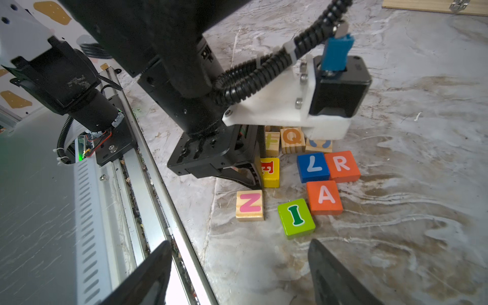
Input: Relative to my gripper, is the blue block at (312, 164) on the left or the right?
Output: right
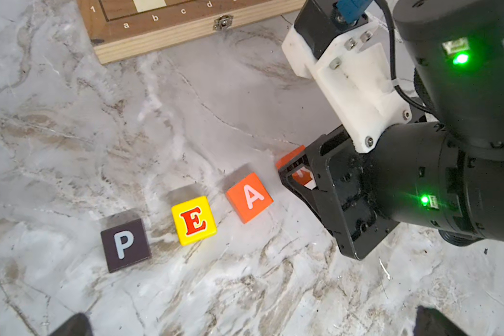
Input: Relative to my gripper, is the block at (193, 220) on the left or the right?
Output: left
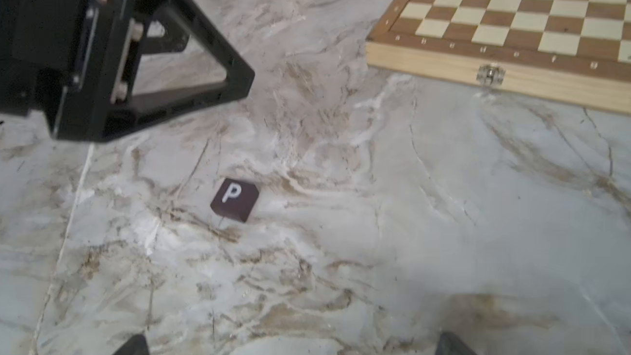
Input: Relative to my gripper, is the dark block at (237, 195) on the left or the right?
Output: left
